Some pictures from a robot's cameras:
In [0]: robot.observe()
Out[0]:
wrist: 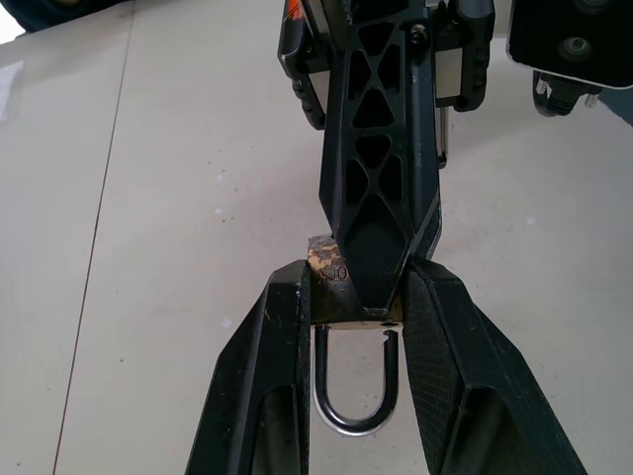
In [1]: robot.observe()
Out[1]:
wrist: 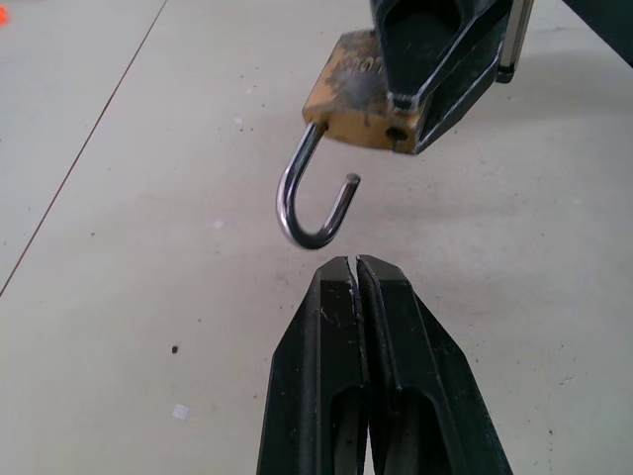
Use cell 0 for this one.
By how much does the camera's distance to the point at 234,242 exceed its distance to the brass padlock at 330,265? 15.9 cm
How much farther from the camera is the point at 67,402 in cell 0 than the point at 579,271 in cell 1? 4.1 cm
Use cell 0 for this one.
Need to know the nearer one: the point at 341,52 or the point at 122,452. the point at 341,52
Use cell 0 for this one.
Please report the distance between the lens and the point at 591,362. 17.2 cm
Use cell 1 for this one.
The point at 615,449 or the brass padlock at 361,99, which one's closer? the brass padlock at 361,99
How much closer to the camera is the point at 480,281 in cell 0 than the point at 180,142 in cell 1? 3.1 cm
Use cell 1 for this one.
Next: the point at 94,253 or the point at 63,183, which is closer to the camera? the point at 94,253
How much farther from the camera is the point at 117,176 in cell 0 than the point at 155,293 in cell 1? 14.9 cm
